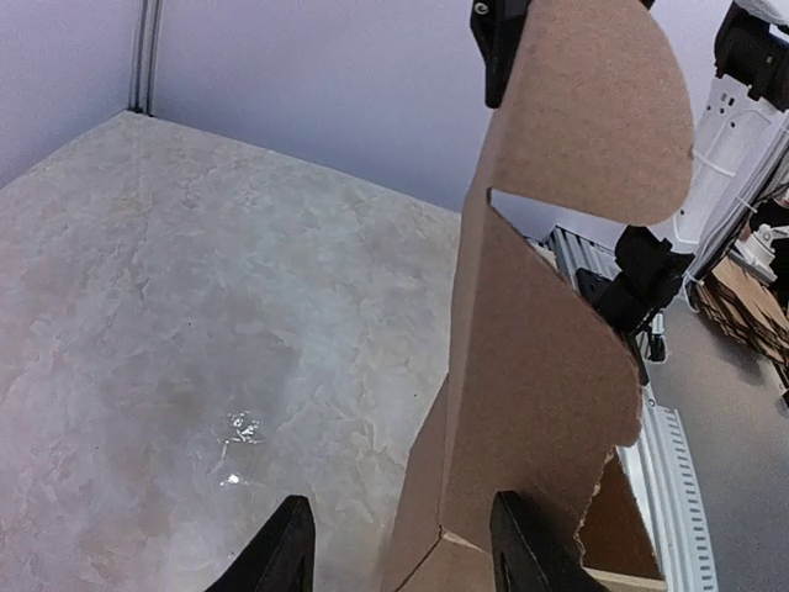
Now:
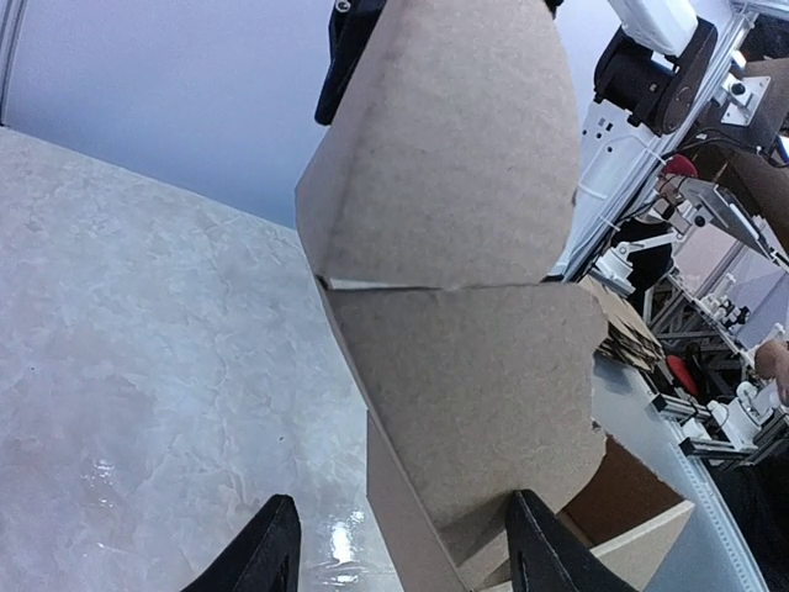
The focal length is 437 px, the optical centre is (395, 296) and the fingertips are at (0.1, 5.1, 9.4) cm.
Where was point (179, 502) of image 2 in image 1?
[314, 444]
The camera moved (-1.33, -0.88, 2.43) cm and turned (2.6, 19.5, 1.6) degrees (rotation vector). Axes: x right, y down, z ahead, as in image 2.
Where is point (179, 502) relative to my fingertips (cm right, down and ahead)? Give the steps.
Same point in image 1: (314, 444)
Lens distortion: too large to triangulate
Estimated depth ≈ 22.9 cm
Right of the camera ≈ -13.6 cm
Down from the camera ≈ 12.9 cm
Offset = (right, down, depth) - fingertips = (-13.6, 12.9, 22.9) - (0.1, 5.1, 9.4) = (-13.7, 7.8, 13.5) cm
Between the fingers? no
